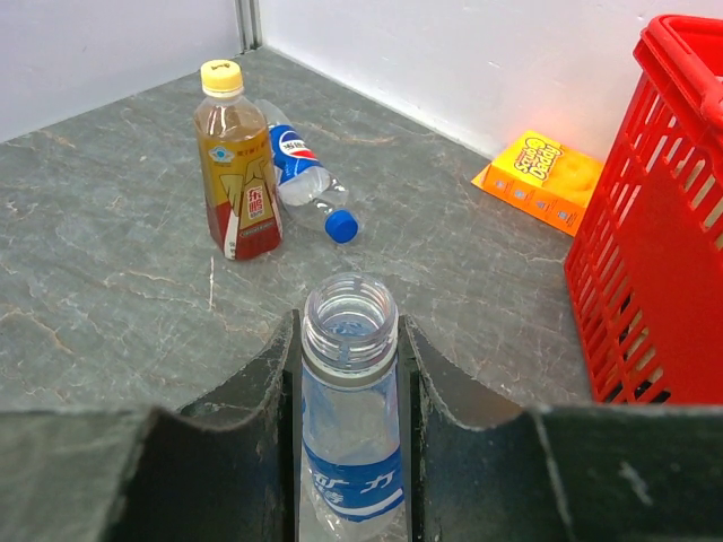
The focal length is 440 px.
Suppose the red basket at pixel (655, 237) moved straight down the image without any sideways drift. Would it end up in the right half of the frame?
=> yes
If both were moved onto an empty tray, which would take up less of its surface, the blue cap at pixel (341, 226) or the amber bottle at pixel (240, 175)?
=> the blue cap
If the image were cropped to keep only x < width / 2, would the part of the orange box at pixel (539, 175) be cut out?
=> yes
